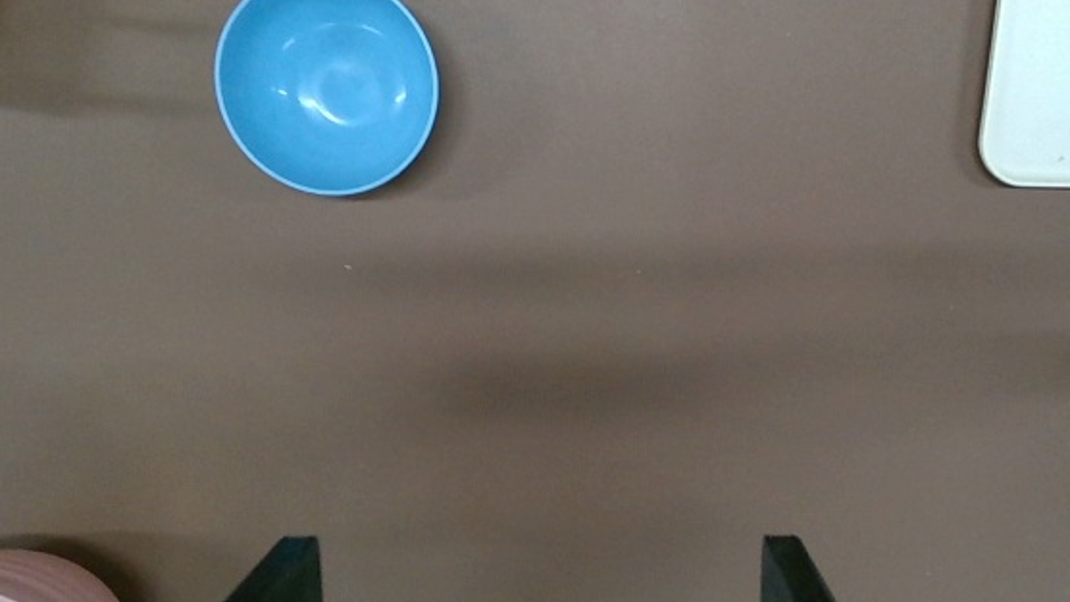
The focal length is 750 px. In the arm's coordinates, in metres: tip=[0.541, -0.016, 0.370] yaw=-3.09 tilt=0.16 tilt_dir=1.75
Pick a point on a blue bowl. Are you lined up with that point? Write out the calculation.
Blue bowl: pixel (326, 64)
Where the gripper would land: (564, 229)
Offset right in the picture ≈ -0.153 m
Offset up in the picture ≈ 0.116 m
Picture right, in the arm's axes = (cos(yaw), sin(yaw)) = (cos(-3.09), sin(-3.09)) = (-0.999, -0.052)
Picture up, in the arm's axes = (-sin(yaw), cos(yaw)) = (0.052, -0.999)
Move = offset right * picture right + offset up * picture up = -0.153 * (-0.999, -0.052) + 0.116 * (0.052, -0.999) = (0.159, -0.108) m
Goal = tip + move = (0.541, -0.016) + (0.159, -0.108) = (0.700, -0.124) m
Distance to move = sqrt(0.159^2 + (-0.108)^2) = 0.192 m
Lined up (within 0.02 m)? 0.192 >= 0.02, so no
